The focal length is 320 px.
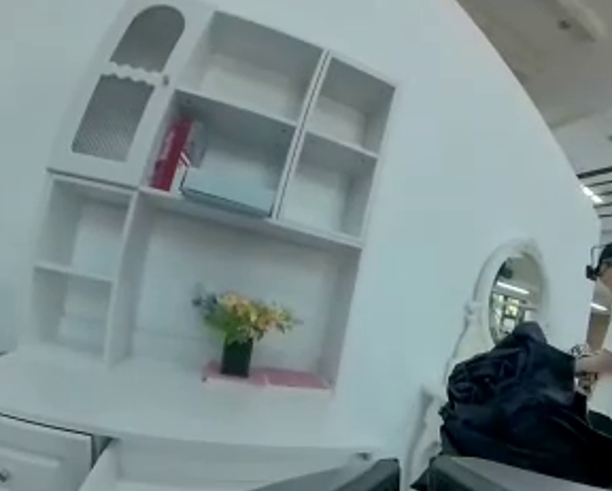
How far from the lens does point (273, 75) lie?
1.291 meters

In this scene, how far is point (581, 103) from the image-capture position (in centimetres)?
372.3

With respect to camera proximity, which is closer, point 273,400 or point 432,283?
point 273,400

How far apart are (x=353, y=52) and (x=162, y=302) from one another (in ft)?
4.165

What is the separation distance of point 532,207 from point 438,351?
1.048 meters

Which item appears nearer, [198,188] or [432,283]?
[198,188]

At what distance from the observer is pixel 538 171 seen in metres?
1.620

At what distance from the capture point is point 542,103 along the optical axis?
4289mm

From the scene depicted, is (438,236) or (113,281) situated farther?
(438,236)

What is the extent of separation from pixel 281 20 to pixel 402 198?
926mm

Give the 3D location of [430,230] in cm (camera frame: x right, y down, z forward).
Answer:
(55.3, -8.1, 139.1)

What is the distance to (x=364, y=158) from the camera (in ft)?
3.721

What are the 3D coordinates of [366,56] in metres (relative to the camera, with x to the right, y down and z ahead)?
(0.227, -0.864, 1.389)

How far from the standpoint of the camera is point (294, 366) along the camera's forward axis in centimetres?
119.5

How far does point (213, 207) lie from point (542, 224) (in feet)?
5.824

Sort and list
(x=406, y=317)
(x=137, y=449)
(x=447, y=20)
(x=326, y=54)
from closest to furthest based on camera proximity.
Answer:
(x=137, y=449)
(x=326, y=54)
(x=406, y=317)
(x=447, y=20)

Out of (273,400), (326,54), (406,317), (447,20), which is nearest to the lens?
(273,400)

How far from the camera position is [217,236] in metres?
1.195

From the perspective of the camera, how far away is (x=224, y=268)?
1186 mm

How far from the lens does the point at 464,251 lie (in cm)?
143.4

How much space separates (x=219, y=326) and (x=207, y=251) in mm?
291

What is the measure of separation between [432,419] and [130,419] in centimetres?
118.0

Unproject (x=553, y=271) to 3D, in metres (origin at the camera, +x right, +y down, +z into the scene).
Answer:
(1.508, 0.106, 1.593)
